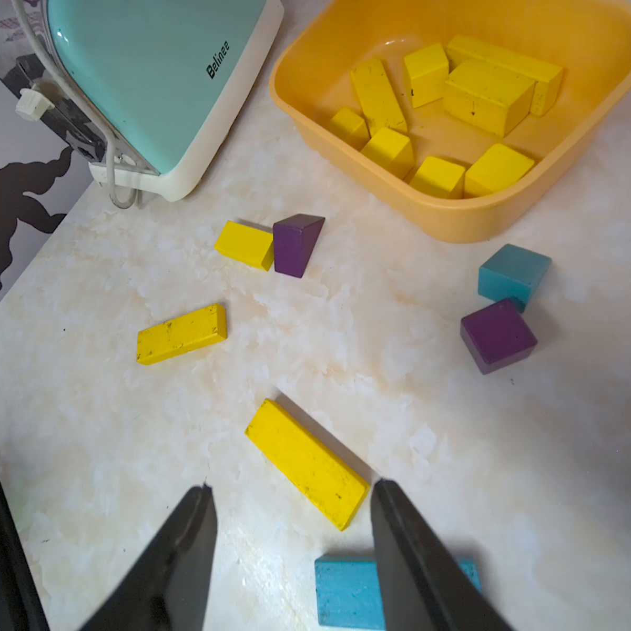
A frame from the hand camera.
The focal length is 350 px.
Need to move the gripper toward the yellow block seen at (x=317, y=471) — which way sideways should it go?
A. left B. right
B
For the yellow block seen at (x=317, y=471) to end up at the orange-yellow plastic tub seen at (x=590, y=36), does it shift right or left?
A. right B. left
A
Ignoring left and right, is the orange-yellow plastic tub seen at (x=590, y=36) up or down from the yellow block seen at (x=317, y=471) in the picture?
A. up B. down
A
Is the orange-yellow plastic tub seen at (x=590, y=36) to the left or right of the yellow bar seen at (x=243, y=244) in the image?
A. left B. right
B
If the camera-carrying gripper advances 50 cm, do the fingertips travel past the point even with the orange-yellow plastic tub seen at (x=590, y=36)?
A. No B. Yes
B
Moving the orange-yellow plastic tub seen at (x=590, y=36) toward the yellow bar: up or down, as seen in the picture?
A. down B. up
A
